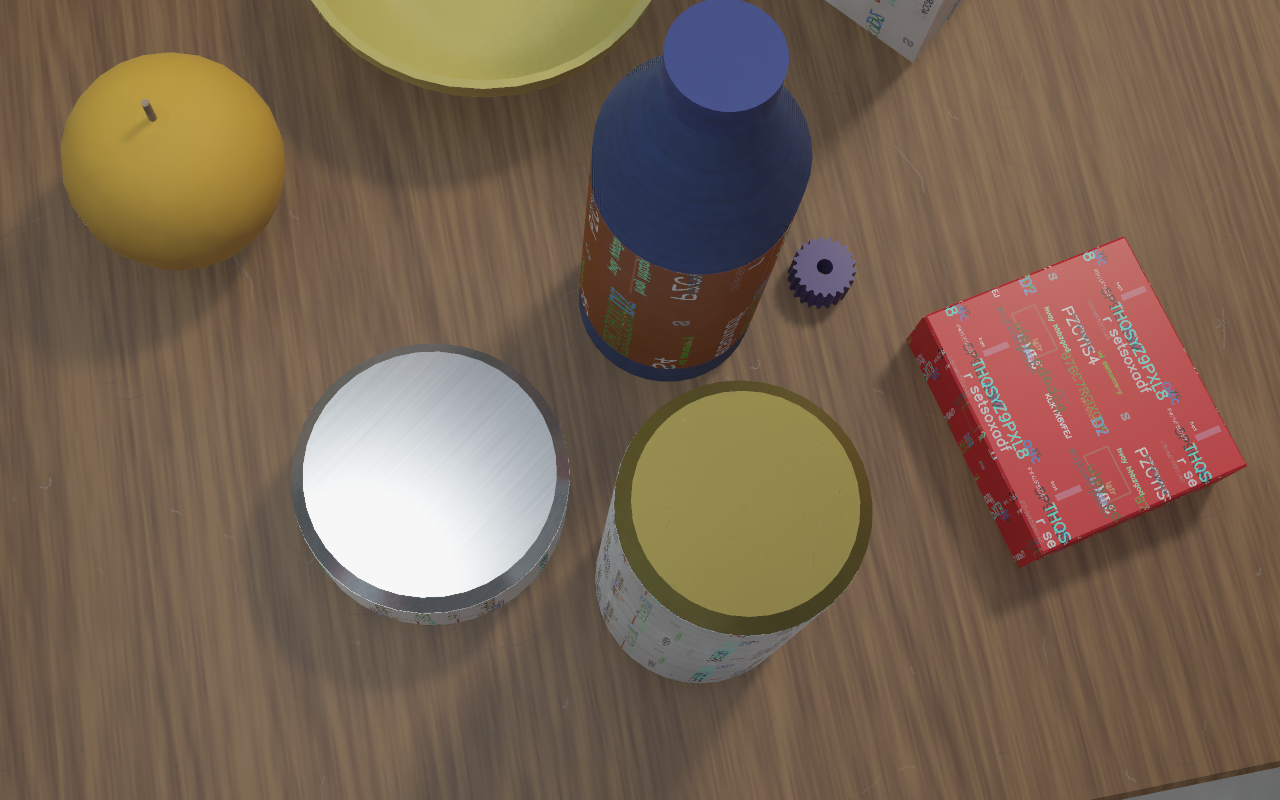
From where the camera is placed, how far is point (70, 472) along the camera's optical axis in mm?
512

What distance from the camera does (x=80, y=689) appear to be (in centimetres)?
49.3

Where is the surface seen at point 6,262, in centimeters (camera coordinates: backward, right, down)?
(-52.9, -21.1, -4.6)

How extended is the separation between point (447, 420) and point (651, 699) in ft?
0.36

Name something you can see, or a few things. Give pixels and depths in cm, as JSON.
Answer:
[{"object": "gear", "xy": [825, 263], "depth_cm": 54.0}, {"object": "box", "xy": [1073, 400], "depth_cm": 51.4}]

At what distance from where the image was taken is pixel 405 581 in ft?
1.56

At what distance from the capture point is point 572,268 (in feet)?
1.78

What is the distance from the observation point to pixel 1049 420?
0.51 metres

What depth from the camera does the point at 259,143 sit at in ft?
1.62

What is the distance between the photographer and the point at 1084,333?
520 millimetres

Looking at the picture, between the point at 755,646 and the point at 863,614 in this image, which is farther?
the point at 863,614

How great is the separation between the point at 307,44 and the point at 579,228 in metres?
0.12

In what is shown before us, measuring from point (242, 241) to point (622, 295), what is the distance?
0.420ft

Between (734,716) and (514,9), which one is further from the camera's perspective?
(514,9)

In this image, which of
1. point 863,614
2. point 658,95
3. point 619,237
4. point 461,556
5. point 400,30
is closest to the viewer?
point 658,95

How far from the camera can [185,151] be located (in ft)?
1.57

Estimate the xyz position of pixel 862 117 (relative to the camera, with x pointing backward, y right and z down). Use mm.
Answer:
(-566, 79, -101)

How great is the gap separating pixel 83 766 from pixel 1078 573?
1.059 ft
